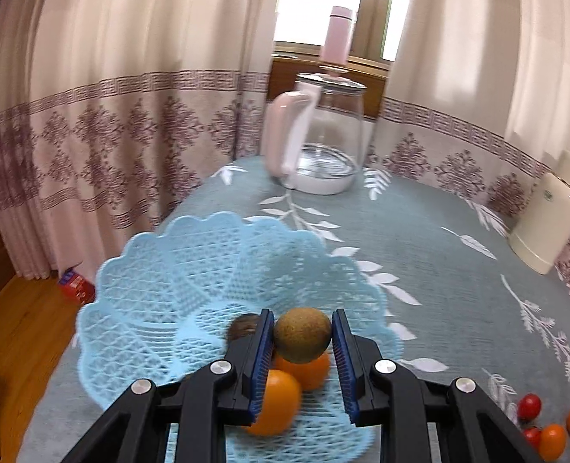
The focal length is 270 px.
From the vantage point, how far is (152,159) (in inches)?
24.47

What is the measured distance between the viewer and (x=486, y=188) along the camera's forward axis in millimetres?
522

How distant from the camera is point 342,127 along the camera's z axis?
1.330 feet

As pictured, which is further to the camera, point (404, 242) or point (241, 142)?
point (241, 142)

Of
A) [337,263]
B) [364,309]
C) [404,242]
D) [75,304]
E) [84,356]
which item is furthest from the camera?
[75,304]

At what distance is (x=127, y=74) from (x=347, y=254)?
27.04 inches

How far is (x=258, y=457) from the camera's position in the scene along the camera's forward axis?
0.360ft

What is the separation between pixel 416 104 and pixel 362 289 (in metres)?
0.49

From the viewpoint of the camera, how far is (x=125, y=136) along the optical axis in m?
0.61

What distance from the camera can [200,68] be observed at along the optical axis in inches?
19.91

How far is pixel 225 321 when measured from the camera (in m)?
0.21

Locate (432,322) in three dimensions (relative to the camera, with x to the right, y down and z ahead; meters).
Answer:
(0.153, 0.093, 0.234)

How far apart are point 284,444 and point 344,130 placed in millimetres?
425

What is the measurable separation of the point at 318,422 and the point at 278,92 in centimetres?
63.7

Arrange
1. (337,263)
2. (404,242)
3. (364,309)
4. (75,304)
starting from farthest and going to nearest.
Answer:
(75,304) > (404,242) > (337,263) > (364,309)

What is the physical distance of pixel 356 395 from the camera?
6.4cm

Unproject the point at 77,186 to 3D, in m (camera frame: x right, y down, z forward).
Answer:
(-0.749, -0.179, 0.736)

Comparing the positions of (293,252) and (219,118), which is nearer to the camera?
(293,252)

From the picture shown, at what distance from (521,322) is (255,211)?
15.59 inches

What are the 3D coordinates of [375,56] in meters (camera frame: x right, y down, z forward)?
(0.241, -0.496, 0.595)

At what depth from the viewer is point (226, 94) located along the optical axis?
531 mm

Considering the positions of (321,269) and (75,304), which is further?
(75,304)

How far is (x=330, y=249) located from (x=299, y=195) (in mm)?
134
